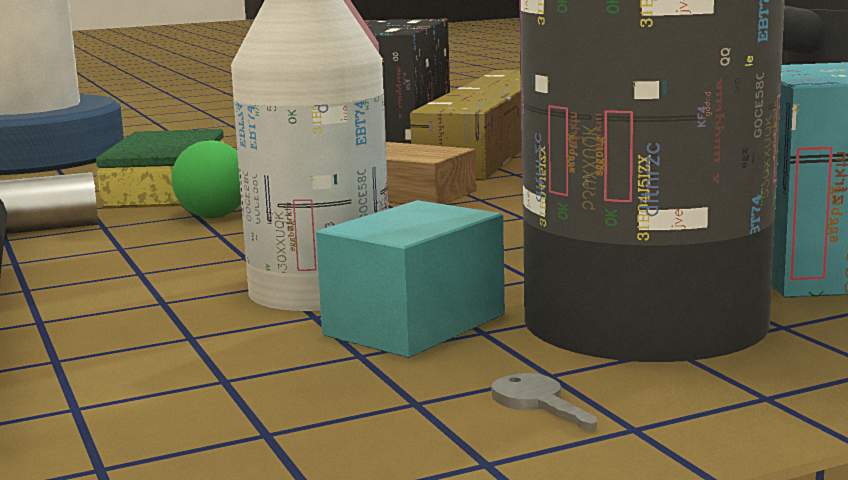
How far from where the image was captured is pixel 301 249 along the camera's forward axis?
0.44 metres

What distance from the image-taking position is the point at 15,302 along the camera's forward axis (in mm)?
472

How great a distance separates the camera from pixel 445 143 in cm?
67.0

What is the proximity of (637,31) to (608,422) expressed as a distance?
119 millimetres

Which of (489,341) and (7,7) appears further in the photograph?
(7,7)

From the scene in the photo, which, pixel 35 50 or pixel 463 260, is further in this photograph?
pixel 35 50

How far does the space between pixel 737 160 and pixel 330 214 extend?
153 millimetres

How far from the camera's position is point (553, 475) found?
1.007 feet

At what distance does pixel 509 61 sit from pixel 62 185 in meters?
0.75

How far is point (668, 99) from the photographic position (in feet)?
1.18

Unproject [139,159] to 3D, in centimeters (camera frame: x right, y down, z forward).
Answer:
(-15.3, -4.3, 62.3)

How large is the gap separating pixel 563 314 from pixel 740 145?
81 mm

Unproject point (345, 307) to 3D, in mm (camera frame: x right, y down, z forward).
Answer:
(-28, 24, 408)

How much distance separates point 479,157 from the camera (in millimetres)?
666

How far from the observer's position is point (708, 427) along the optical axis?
333mm

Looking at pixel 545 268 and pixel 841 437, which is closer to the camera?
pixel 841 437

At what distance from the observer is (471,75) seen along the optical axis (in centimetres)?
115.2
